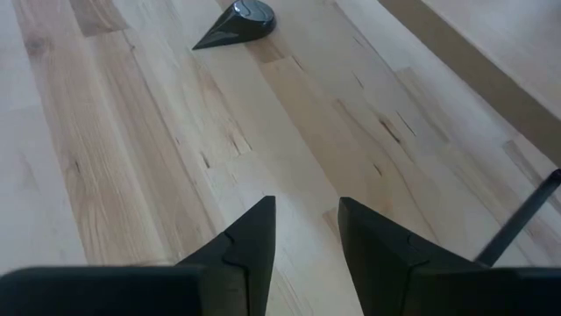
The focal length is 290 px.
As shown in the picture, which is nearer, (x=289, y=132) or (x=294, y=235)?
(x=294, y=235)

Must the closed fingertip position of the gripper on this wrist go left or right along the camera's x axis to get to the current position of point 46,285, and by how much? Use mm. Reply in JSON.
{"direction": "left", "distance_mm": 40}

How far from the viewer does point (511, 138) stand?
290 mm

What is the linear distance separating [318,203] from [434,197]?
0.10m

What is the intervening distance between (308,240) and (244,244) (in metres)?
0.15

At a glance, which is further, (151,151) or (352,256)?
(151,151)

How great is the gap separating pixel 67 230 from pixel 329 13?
32.4 cm

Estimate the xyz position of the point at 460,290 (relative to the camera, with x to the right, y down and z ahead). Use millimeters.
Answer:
(28, 21, 44)

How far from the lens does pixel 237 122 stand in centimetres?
24.3

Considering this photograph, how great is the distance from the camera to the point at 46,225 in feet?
0.60

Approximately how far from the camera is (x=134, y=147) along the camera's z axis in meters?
0.22

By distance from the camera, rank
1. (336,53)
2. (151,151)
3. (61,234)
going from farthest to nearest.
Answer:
(336,53), (151,151), (61,234)

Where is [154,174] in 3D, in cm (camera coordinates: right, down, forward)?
(-9.4, 1.1, 21.2)

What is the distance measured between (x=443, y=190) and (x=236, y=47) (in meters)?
0.23

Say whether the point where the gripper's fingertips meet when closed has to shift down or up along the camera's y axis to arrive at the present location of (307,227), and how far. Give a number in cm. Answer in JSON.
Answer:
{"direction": "down", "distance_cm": 3.3}

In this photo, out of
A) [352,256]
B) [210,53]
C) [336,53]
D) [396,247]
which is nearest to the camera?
[396,247]

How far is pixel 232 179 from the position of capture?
220 millimetres

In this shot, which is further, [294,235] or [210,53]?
[210,53]

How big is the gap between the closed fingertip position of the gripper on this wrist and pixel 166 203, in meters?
0.13

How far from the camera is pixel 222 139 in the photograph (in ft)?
0.77

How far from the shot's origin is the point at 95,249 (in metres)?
0.18

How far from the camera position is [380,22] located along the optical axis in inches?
13.26

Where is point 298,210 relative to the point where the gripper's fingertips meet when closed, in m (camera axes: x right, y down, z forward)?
(0.003, 0.020, 0.109)

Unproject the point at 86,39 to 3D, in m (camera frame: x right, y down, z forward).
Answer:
(-0.176, -0.109, 0.254)

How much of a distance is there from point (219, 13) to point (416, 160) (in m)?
0.25

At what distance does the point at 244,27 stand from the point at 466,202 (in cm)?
26.4

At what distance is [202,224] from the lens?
0.20 meters
